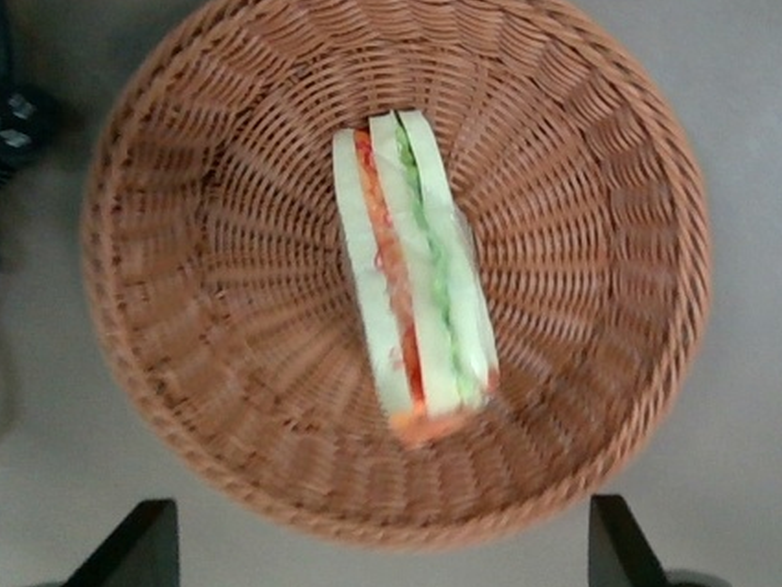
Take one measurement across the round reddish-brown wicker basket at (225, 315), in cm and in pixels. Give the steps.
Physical span ≈ 28.6 cm
Opposite edges: (103, 138), (689, 357)
Span in pixels = √((689 − 103)² + (357 − 138)²) = 626 px
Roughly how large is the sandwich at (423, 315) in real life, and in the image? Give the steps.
Physical span ≈ 14.9 cm
Opposite edges: (378, 117), (450, 433)
Span in pixels = √((450 − 378)² + (433 − 117)²) = 324 px
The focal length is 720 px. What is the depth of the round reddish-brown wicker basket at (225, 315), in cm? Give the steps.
Distance = focal length × physical span ÷ span in pixels = 720 × 28.6 ÷ 626 = 32.9 cm
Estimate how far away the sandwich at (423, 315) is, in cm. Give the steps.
Distance = focal length × physical span ÷ span in pixels = 720 × 14.9 ÷ 324 = 33.1 cm
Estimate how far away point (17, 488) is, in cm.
40.8
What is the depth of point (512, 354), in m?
0.384
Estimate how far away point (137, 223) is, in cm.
32.8
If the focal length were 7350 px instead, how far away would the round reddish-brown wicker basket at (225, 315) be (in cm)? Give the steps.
Distance = focal length × physical span ÷ span in pixels = 7350 × 28.6 ÷ 626 = 335.8 cm
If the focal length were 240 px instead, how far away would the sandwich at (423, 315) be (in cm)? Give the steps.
Distance = focal length × physical span ÷ span in pixels = 240 × 14.9 ÷ 324 = 11.0 cm
